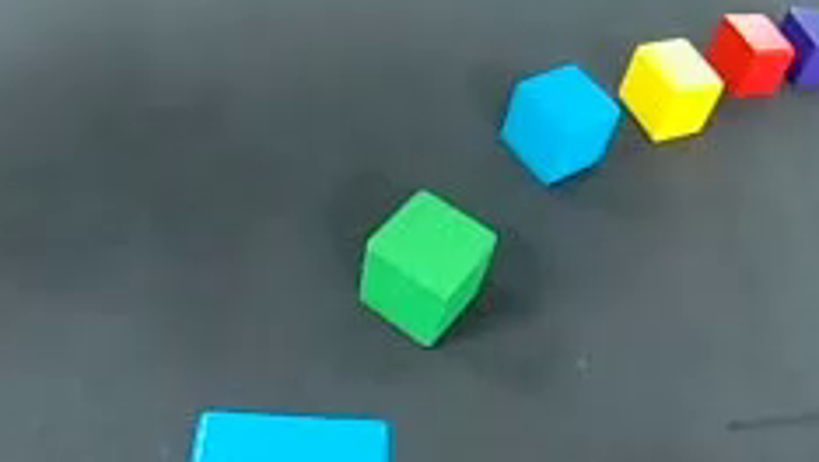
Compared with the green cube at pixel (428,257), the purple cube at pixel (810,29) sits to the right in the photo.
If the robot picked up the end yellow cube at pixel (670,89), it would carry it to the purple cube at pixel (810,29) by moving it to the right in the frame.
from the camera's view, the green cube at pixel (428,257) is, relative to the red cube at pixel (747,54), on the left.
Toward the end yellow cube at pixel (670,89), the green cube at pixel (428,257) must move in the image in this vertical direction: up.
Toward the purple cube at pixel (810,29), the green cube at pixel (428,257) must move in the image in this vertical direction: up.
